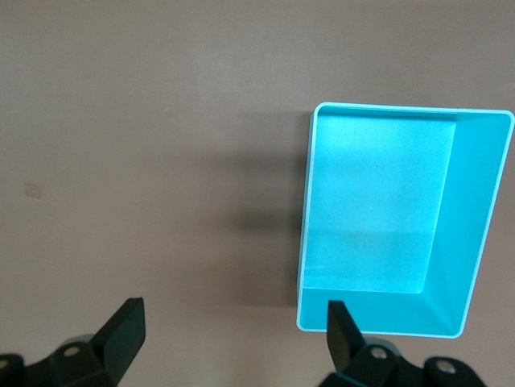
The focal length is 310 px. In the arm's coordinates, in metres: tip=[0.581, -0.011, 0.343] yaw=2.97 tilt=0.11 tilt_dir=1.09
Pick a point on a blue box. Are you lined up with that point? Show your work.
Blue box: at (403, 179)
Where the gripper would land: (258, 183)
Gap right in the picture ≈ 0.234 m
Gap up in the picture ≈ 0.006 m
Picture right, in the arm's axes = (cos(yaw), sin(yaw)) = (cos(2.97), sin(2.97)) = (-0.985, 0.171)
Picture up, in the arm's axes = (-sin(yaw), cos(yaw)) = (-0.171, -0.985)
Move = gap right × picture right + gap up × picture up = 0.234 × (-0.985, 0.171) + 0.006 × (-0.171, -0.985) = (-0.232, 0.034) m
New position = tip + move = (0.581, -0.011) + (-0.232, 0.034) = (0.349, 0.023) m
Distance to move = √((-0.232)² + 0.034²) = 0.234 m
Lined up (within 0.02 m)? 0.234 ≥ 0.02, so no
